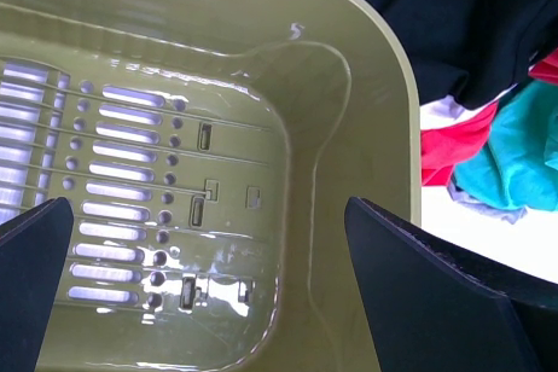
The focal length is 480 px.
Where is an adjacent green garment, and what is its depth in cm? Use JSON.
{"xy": [532, 164], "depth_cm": 46.4}
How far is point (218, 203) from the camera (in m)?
0.394
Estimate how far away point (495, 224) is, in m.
0.497
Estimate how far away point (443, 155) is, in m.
0.446
